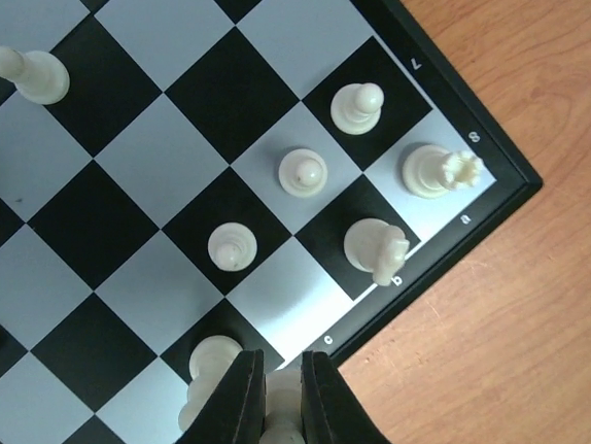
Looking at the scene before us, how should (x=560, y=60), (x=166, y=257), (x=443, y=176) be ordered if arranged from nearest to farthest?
(x=443, y=176) < (x=166, y=257) < (x=560, y=60)

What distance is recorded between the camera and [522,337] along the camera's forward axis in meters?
0.164

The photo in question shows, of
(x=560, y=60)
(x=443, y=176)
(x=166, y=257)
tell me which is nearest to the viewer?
(x=443, y=176)

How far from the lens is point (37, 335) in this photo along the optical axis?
0.133 m

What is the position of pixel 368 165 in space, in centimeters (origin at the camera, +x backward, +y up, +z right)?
(-13.6, 1.9, 2.4)

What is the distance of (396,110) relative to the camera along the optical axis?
0.444ft

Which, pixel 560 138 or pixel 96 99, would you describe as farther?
pixel 560 138

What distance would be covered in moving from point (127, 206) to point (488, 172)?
12.3cm

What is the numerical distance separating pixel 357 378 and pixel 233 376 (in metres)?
0.098

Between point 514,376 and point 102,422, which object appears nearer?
point 102,422

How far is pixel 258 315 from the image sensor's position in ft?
0.455

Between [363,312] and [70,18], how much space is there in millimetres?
136

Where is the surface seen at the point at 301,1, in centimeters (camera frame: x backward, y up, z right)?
(-13.0, 7.1, 0.2)

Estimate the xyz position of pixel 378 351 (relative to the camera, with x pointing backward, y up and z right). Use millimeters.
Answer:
(-161, -52, 33)

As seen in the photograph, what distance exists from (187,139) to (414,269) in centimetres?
8.9

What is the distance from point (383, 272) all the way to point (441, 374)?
0.255 feet

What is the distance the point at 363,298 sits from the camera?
0.141 meters

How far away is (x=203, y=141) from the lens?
132 millimetres

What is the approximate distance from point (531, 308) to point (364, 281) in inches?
3.00

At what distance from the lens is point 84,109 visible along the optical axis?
128 mm

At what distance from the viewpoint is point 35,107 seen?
126 mm

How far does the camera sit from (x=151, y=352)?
0.449 ft

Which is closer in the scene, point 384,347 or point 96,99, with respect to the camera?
point 96,99
